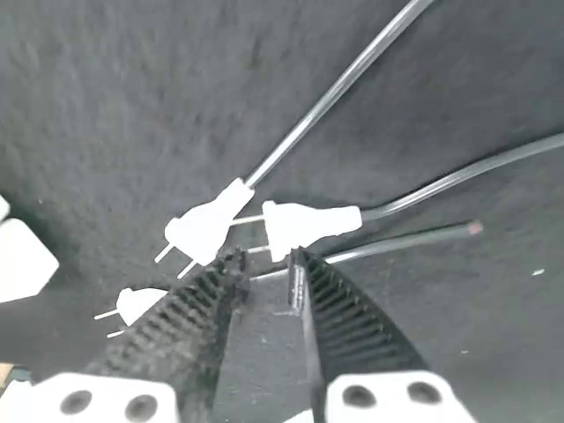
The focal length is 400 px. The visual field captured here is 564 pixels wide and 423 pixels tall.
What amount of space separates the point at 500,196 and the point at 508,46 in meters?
0.059

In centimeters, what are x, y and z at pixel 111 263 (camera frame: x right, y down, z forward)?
(-7.8, 2.7, 18.9)

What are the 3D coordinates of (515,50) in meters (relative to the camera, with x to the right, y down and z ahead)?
(0.079, -0.051, 0.133)

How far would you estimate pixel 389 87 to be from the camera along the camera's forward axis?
0.462 ft

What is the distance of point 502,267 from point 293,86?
126mm

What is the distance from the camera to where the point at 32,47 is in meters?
0.137

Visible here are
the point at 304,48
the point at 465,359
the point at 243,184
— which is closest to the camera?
the point at 304,48

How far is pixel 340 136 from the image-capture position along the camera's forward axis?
15.1 cm

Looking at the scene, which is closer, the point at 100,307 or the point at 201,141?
the point at 201,141

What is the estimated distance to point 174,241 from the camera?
7.05 inches

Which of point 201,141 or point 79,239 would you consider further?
point 79,239

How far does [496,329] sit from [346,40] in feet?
0.533

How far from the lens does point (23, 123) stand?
0.500 feet

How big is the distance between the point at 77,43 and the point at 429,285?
0.574 ft

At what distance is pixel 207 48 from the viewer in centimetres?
13.6

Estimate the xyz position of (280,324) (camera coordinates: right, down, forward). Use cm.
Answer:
(0.2, 6.2, 20.7)

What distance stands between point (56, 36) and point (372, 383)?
14.2 cm

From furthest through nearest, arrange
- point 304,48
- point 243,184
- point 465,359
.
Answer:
1. point 465,359
2. point 243,184
3. point 304,48

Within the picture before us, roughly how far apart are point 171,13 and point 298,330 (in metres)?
0.156

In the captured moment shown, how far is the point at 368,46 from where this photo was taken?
134mm

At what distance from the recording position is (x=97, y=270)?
0.629ft

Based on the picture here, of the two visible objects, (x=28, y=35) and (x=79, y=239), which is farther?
(x=79, y=239)

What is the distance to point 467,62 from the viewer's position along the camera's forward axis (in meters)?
0.135
